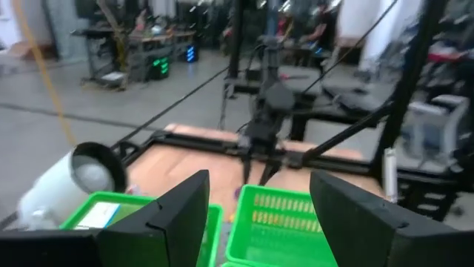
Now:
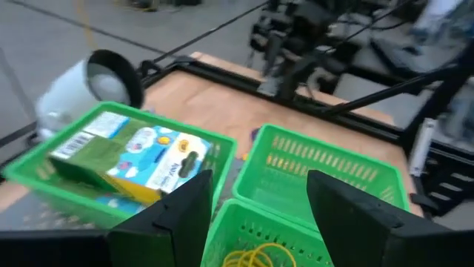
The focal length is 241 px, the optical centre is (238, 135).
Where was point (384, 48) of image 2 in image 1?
[336, 94]
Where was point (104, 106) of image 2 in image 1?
[94, 197]
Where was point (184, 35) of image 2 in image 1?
[155, 108]
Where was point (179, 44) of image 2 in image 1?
[151, 116]
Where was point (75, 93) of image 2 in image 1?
[59, 187]
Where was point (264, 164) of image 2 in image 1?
[250, 222]
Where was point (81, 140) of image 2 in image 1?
hidden
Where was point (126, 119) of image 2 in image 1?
[117, 205]
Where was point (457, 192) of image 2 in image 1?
[436, 211]
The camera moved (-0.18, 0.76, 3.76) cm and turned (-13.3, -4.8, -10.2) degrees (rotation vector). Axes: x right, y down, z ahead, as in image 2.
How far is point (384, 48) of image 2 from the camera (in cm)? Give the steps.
In image 1: (336, 94)
Lens distortion: small
Corrected for the turn = (336, 94) rotated by (13.3, 4.8, 10.2) degrees = (379, 53)
Disparity in x = 379 - 384 = -5 px, too small to triangulate
Depth ≈ 106.6 cm
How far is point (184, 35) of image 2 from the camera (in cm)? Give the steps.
In image 1: (155, 108)
Lens distortion: small
Corrected for the turn = (155, 108) rotated by (13.3, 4.8, 10.2) degrees = (184, 37)
Disparity in y = 37 - 35 = 2 px, too small to triangulate
Depth ≈ 331.3 cm
